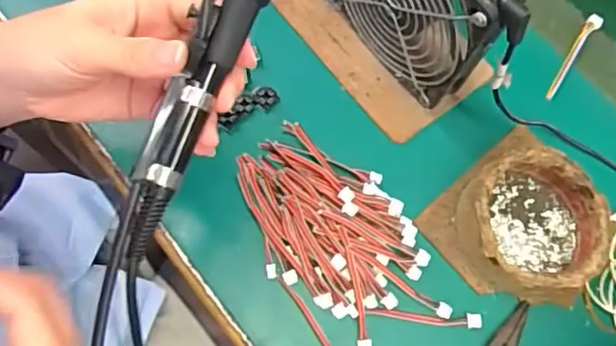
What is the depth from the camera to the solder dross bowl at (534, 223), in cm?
35.8
